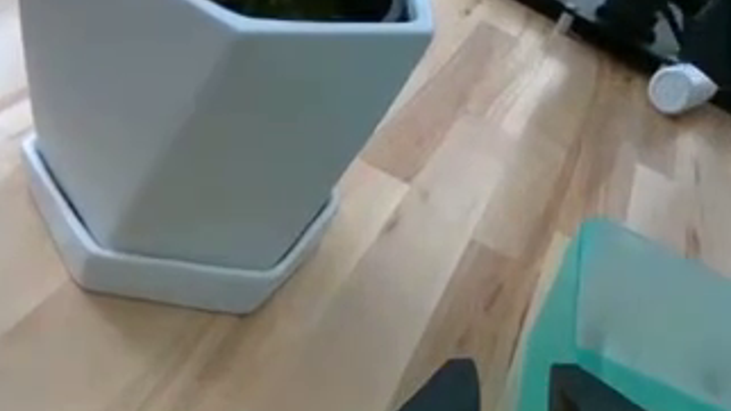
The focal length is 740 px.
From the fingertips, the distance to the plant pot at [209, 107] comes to 16.1 centimetres.
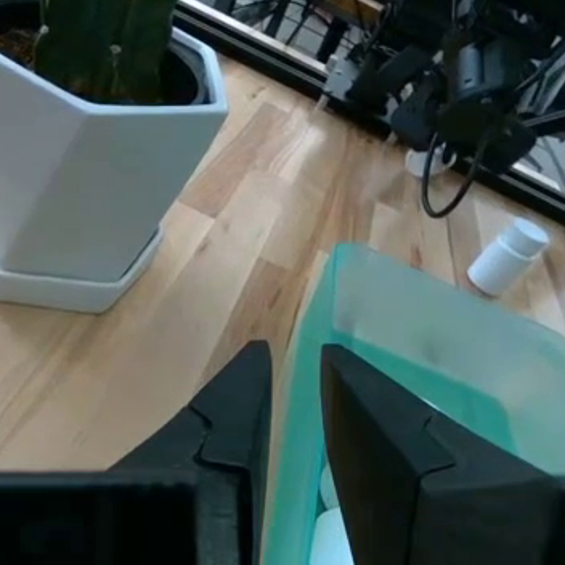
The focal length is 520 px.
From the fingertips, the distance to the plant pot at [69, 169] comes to 16.3 centimetres.
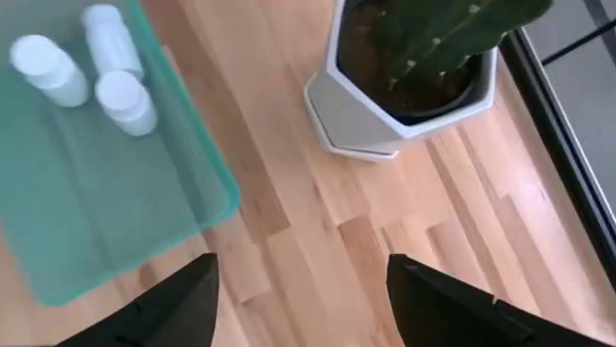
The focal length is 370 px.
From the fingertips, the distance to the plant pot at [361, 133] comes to 22.5 centimetres.
